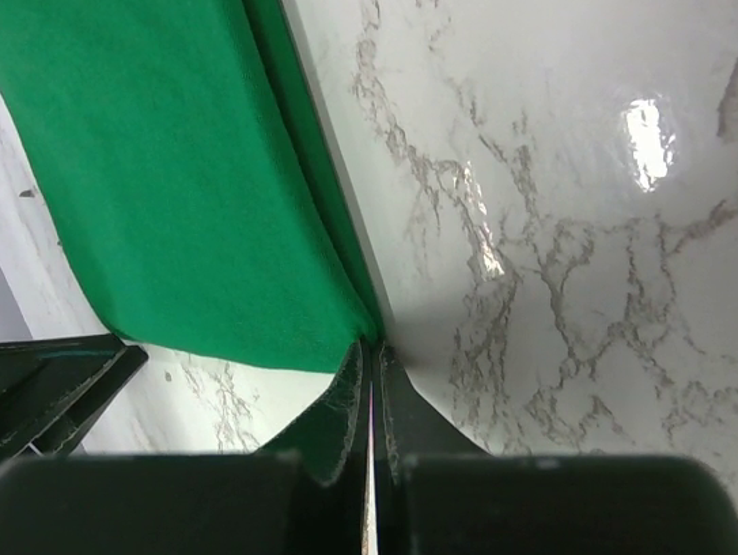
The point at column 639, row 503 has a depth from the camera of 3.1 centimeters.
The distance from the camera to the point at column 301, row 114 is 14.0 centimeters.
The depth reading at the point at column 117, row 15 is 17.6 centimeters.
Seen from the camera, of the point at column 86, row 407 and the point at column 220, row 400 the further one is the point at column 86, row 407.
